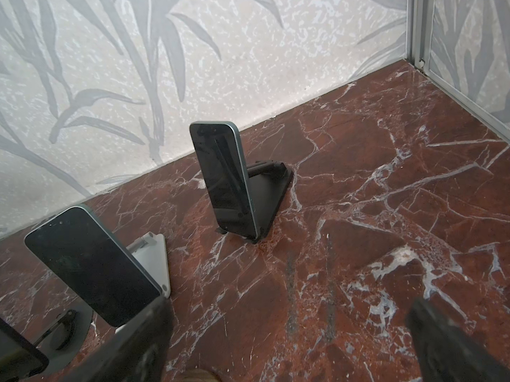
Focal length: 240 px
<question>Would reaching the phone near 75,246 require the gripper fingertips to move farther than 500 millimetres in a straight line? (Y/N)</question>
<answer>N.</answer>
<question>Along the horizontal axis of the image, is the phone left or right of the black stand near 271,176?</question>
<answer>Left.</answer>
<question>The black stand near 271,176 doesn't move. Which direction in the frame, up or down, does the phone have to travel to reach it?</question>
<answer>Up.</answer>
